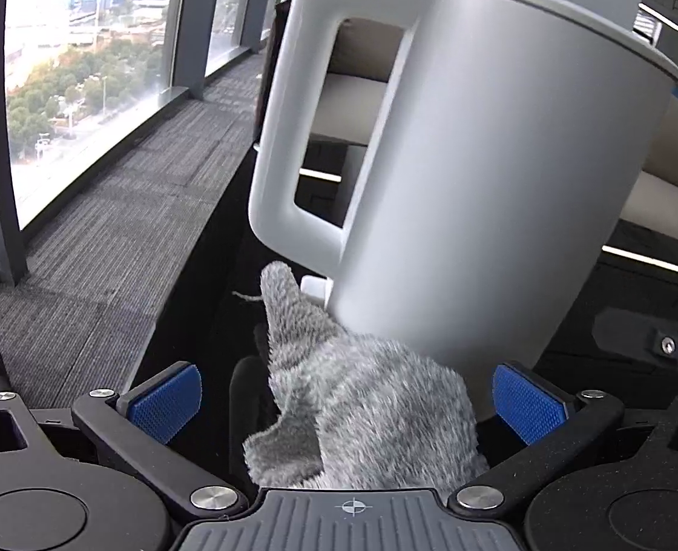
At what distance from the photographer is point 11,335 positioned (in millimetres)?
805

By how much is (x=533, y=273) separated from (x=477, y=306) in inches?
1.27

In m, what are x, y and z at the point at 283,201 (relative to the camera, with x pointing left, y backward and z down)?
(0.032, -0.256, -0.042)

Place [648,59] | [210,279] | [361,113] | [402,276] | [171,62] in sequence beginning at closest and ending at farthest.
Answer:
1. [648,59]
2. [402,276]
3. [210,279]
4. [361,113]
5. [171,62]

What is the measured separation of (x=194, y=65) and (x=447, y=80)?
2.39m

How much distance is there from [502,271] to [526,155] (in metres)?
0.06

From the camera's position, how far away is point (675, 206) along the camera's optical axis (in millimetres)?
1142

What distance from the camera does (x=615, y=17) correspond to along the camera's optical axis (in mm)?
1445

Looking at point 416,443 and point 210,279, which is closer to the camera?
point 416,443

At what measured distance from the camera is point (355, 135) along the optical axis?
0.93 metres

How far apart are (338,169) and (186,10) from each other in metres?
2.00

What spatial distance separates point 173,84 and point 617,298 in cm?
235.8

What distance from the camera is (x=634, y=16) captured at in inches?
56.11

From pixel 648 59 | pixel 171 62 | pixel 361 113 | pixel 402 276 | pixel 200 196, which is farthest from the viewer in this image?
pixel 171 62

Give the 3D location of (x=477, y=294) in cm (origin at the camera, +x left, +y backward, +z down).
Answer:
(-6.7, -21.5, 1.0)

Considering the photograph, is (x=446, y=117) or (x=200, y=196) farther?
(x=200, y=196)

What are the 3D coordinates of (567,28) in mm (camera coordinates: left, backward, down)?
(-90, -144, -97)

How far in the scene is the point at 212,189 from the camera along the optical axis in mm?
1477

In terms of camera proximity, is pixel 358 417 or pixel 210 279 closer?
pixel 358 417

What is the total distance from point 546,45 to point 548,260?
0.10m

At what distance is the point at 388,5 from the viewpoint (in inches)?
7.31

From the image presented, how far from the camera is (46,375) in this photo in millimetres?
764

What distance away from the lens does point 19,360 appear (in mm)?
767
